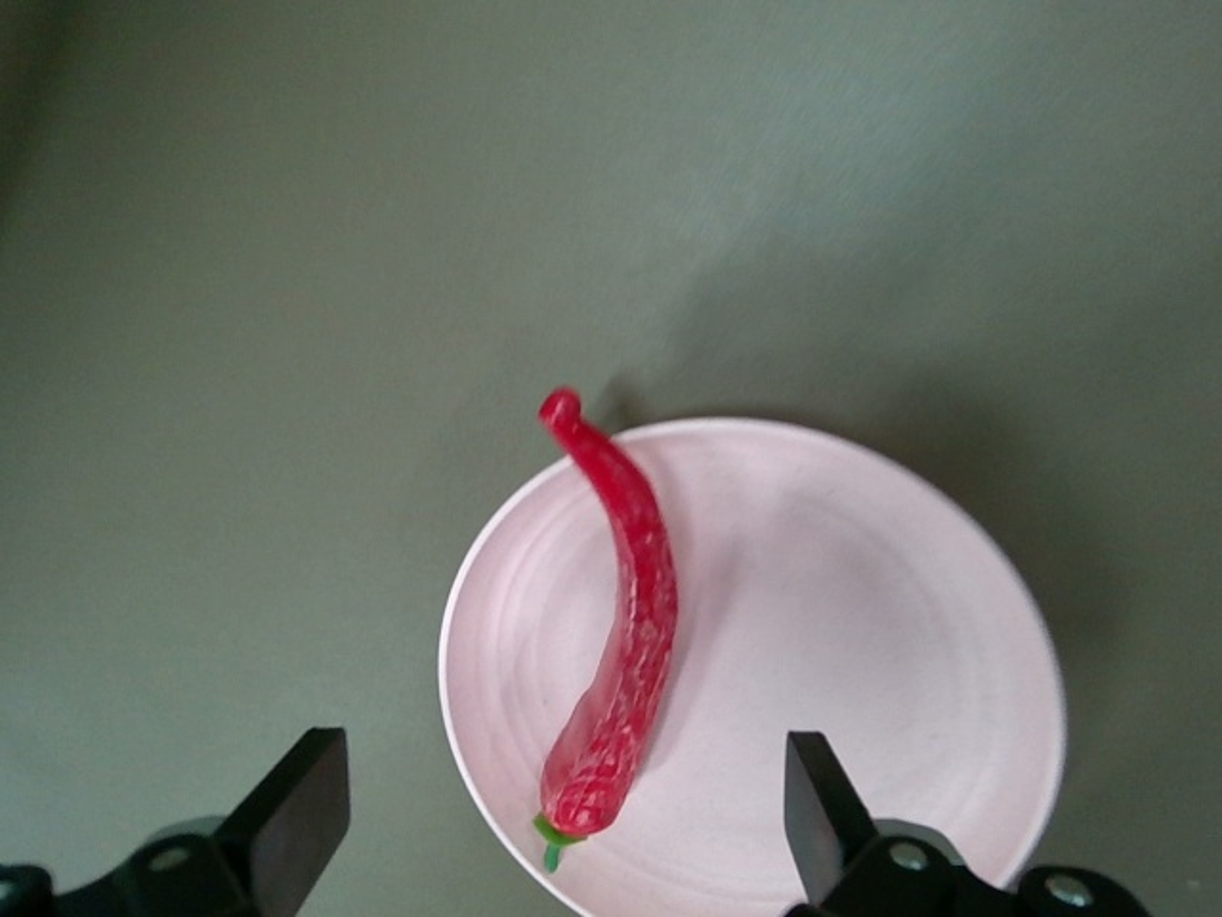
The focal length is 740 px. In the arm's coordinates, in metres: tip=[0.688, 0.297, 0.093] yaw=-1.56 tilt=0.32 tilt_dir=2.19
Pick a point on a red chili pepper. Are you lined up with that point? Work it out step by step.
Red chili pepper: at (621, 640)
Spot straight below the gripper: (640, 612)
Offset right in the image ≈ -0.007 m
Offset up in the image ≈ -0.011 m
Image right, in the arm's axes = (cos(yaw), sin(yaw)) = (cos(-1.56), sin(-1.56)) = (0.011, -1.000)
Image up, in the arm's axes = (-sin(yaw), cos(yaw)) = (1.000, 0.011)
Move = offset right × image right + offset up × image up = -0.007 × (0.011, -1.000) + (-0.011) × (1.000, 0.011) = (-0.011, 0.007) m
Goal = tip + move = (0.688, 0.297) + (-0.011, 0.007) = (0.677, 0.304) m
Length of the move = √((-0.011)² + 0.007²) = 0.013 m
Lined up (within 0.02 m)? 0.013 < 0.02, so yes
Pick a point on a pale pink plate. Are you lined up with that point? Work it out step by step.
Pale pink plate: at (860, 631)
Spot straight below the gripper: (640, 612)
Offset right in the image ≈ 0.066 m
Offset up in the image ≈ -0.014 m
Image right, in the arm's axes = (cos(yaw), sin(yaw)) = (cos(-1.56), sin(-1.56)) = (0.011, -1.000)
Image up, in the arm's axes = (-sin(yaw), cos(yaw)) = (1.000, 0.011)
Move = offset right × image right + offset up × image up = 0.066 × (0.011, -1.000) + (-0.014) × (1.000, 0.011) = (-0.013, -0.066) m
Goal = tip + move = (0.688, 0.297) + (-0.013, -0.066) = (0.675, 0.231) m
Length of the move = √((-0.013)² + (-0.066)²) = 0.067 m
Lined up (within 0.02 m)? 0.067 ≥ 0.02, so no
